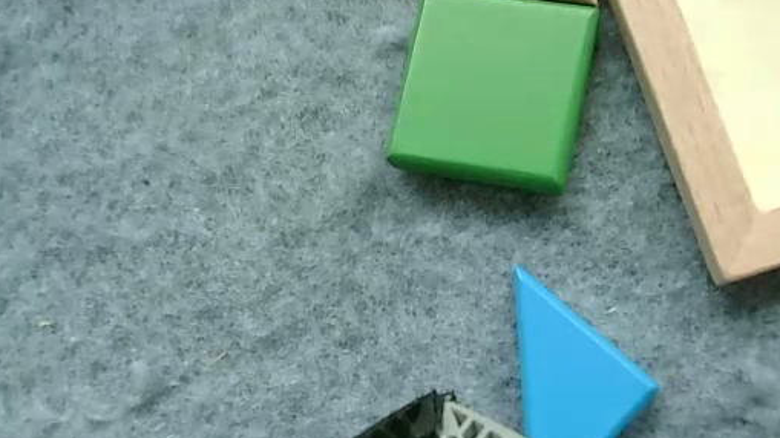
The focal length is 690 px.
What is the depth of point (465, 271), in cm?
14.1
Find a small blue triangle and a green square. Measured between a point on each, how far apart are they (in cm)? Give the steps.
Small blue triangle: pixel (584, 389), depth: about 12.6 cm
Green square: pixel (498, 66), depth: about 13.3 cm
Gap across the image: about 6.3 cm
Depth gap = 13.3 - 12.6 = 0.7 cm
Distance = sqrt(gap across the image^2 + depth gap^2) = sqrt(6.3^2 + 0.7^2) = 6.3 cm
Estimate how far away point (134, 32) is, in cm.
15.7
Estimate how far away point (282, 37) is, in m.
0.15
